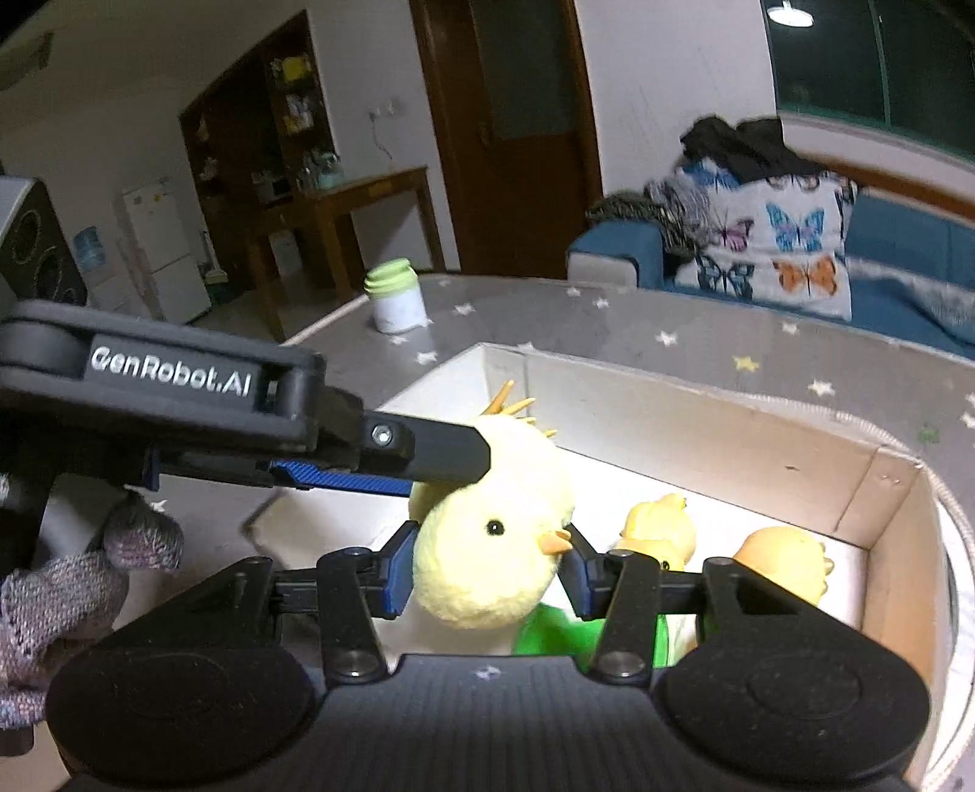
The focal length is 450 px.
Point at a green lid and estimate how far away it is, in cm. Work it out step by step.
Position in the image: (390, 279)
Edges: (364, 287), (413, 270)
Size in the image = √((413 − 364)² + (287 − 270)²) = 52 px
Real size ≈ 5.9 cm
Distance = focal length × real size ÷ size in the image = 450 × 5.9 ÷ 52 = 51.1 cm
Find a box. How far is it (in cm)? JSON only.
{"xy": [753, 463], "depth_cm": 20.4}
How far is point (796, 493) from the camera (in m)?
0.192
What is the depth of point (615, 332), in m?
0.432
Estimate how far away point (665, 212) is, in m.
1.251
